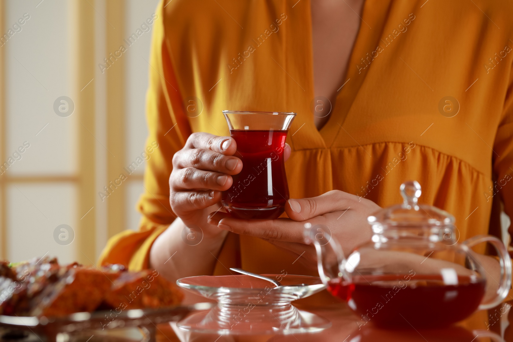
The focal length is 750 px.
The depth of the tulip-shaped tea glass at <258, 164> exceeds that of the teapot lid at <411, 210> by 159mm.
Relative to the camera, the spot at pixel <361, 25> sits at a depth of 945mm.
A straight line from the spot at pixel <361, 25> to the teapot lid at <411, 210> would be 438mm long.
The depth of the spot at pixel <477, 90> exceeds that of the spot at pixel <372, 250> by 319mm.
